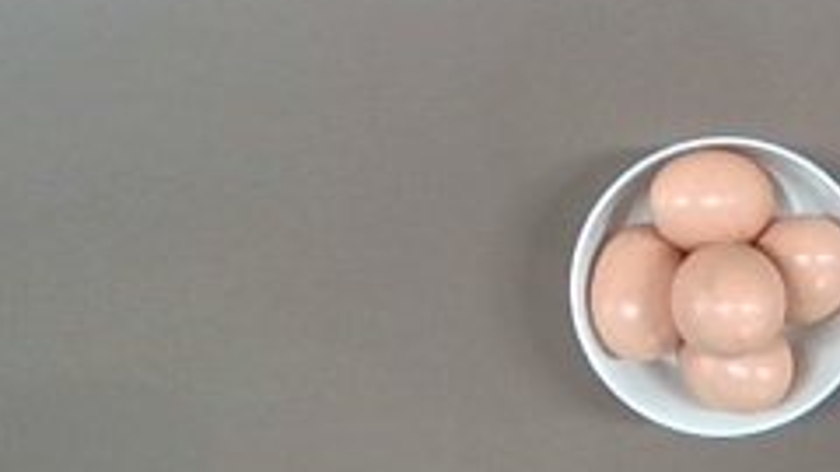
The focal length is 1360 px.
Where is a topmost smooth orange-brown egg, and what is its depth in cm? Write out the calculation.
Position in the image: (705, 194)
Edges: (652, 197), (771, 197)
Size in the image = 771 − 652 = 119 px
Actual size ≈ 4.6 cm
Depth = focal length × actual size ÷ size in the image = 1360 × 4.6 ÷ 119 = 52.6 cm
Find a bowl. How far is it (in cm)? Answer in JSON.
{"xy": [831, 344], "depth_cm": 53.2}
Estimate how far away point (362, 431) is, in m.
0.576
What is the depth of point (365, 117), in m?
0.559
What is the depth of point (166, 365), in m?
0.573
